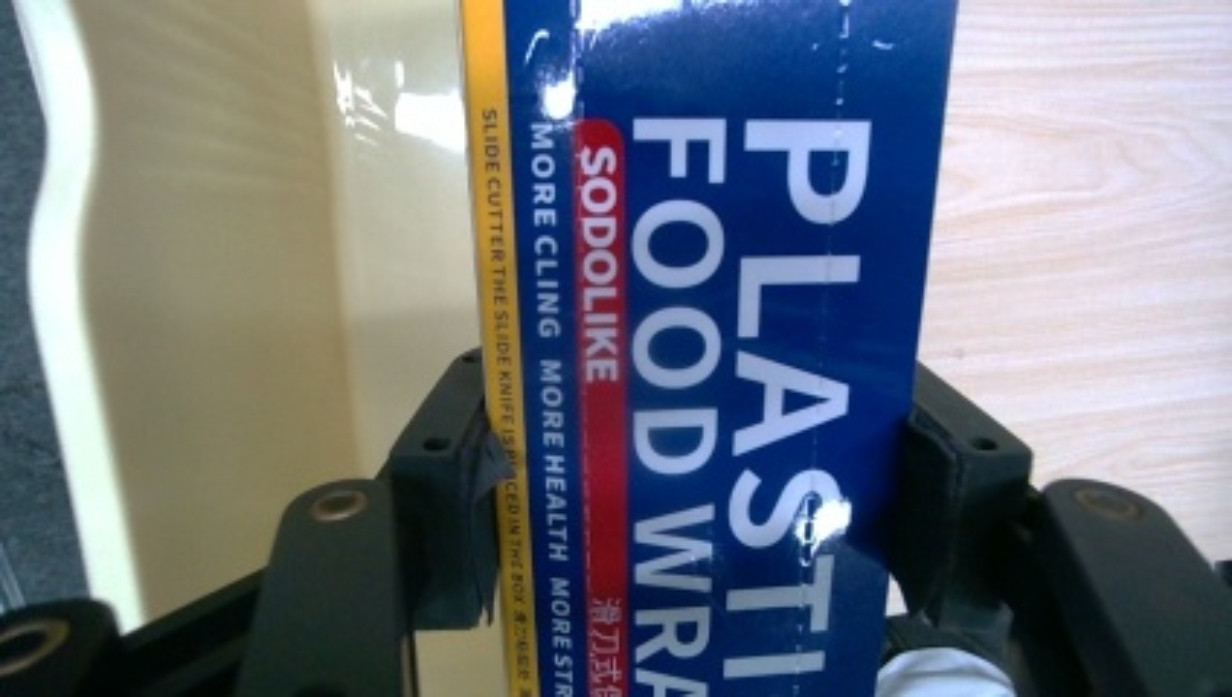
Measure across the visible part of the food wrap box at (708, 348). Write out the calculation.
Actual size ≈ 5.3 cm
Edges: (486, 348), (913, 348)
Size in the image = 913 − 486 = 427 px
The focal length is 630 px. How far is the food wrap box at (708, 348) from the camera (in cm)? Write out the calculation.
Depth = focal length × actual size / size in the image = 630 × 5.3 / 427 = 7.8 cm
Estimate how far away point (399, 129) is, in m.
0.269
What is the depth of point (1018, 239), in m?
0.325
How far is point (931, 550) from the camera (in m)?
0.077
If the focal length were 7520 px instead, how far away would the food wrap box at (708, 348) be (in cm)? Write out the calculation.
Depth = focal length × actual size / size in the image = 7520 × 5.3 / 427 = 93.3 cm
